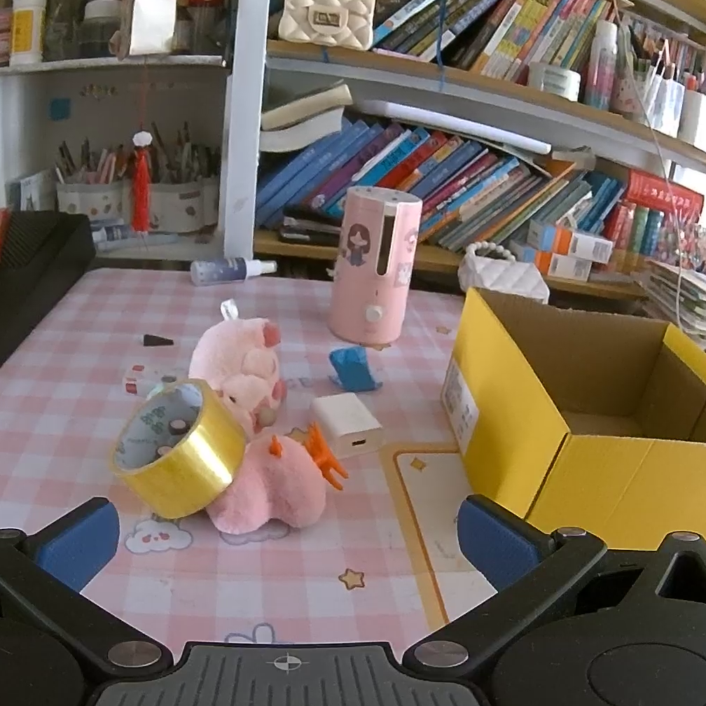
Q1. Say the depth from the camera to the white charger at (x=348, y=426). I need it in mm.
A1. 404

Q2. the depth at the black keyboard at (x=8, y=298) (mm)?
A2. 535

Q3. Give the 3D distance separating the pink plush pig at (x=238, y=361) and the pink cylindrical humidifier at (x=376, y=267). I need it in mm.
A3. 209

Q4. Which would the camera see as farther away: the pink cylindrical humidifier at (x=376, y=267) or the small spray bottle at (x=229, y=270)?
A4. small spray bottle

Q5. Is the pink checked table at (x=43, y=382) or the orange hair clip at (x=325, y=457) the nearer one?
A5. orange hair clip

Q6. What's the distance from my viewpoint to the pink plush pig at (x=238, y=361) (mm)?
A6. 400

